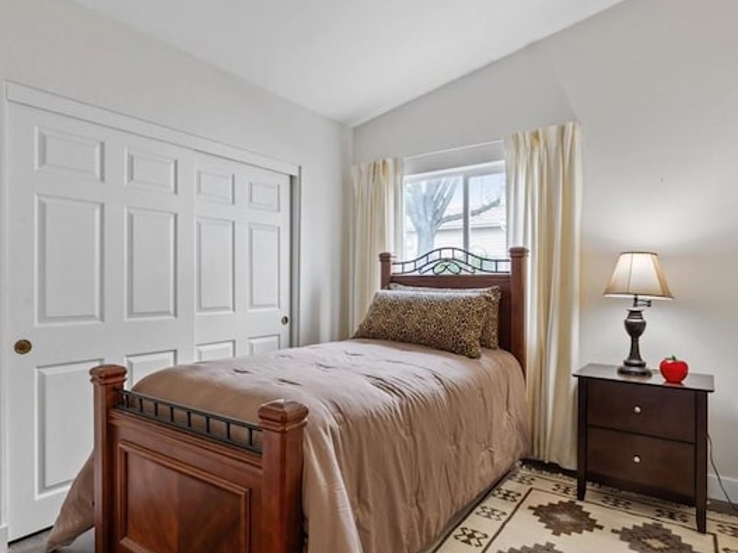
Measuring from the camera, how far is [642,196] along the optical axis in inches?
112

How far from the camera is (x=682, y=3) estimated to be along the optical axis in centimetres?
274

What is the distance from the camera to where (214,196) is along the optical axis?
10.2 ft

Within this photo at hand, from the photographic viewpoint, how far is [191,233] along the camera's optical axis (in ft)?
9.56

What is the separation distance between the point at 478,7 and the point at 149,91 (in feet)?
6.30

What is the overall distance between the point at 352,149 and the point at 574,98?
1.85m

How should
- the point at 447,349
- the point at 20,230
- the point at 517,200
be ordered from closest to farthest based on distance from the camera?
the point at 20,230 → the point at 447,349 → the point at 517,200

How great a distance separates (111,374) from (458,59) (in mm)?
2878

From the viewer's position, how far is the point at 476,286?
127 inches

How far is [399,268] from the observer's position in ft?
12.4

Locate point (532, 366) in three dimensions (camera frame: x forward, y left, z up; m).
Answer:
(3.09, -1.06, -0.58)

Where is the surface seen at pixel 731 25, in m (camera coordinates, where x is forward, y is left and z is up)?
(2.61, -1.95, 1.35)

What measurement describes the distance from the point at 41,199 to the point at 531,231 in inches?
109

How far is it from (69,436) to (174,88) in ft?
6.48

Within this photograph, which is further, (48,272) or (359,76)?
(359,76)

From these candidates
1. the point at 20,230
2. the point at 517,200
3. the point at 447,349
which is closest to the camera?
the point at 20,230

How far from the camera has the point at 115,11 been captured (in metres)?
2.44

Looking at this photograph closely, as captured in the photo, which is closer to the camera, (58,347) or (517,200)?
(58,347)

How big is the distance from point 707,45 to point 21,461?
13.4 ft

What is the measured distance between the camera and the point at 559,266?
118 inches

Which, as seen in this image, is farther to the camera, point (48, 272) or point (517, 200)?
point (517, 200)

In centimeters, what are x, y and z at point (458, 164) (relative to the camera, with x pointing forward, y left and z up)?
(357, -67, 83)

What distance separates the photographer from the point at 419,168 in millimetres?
3775
